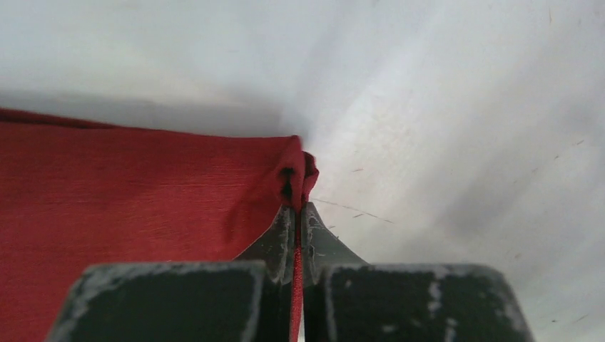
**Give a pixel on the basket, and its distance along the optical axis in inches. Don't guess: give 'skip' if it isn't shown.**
skip

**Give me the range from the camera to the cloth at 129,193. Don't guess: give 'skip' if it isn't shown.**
5.9 inches.

